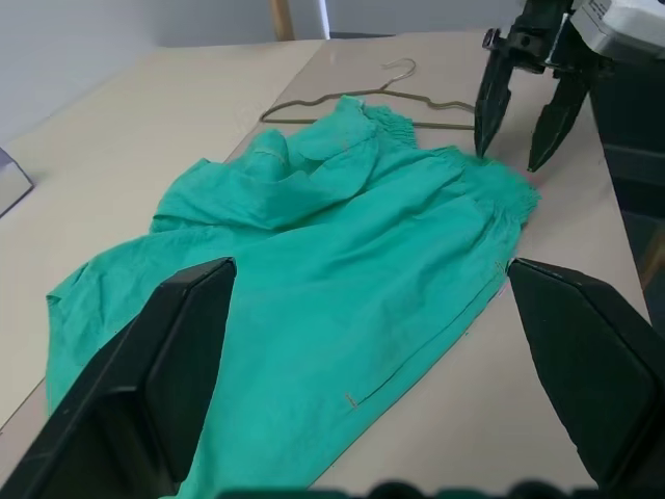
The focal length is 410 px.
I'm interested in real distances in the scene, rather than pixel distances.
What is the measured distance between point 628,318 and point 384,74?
548mm

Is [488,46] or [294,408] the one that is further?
[488,46]

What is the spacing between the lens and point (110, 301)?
0.997 feet

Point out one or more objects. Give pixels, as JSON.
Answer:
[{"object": "wire hanger", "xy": [400, 96]}]

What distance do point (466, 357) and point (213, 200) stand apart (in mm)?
230

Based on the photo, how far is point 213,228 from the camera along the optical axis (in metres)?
0.346

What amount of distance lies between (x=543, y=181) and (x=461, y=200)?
0.088 metres

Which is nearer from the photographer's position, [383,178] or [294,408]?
[294,408]

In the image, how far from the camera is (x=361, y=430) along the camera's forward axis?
0.707 ft

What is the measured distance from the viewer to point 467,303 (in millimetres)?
255

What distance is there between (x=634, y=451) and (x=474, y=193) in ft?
0.911

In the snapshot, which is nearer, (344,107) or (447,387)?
(447,387)

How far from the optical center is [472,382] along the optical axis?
0.231m

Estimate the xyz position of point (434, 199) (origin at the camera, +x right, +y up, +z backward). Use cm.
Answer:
(8.4, 3.9, -32.5)

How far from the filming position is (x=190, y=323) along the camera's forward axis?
0.073 m

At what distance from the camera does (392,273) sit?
277 mm

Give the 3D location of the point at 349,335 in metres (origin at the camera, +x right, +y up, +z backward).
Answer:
(0.012, -0.053, -0.252)

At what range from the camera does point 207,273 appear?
3.32 inches
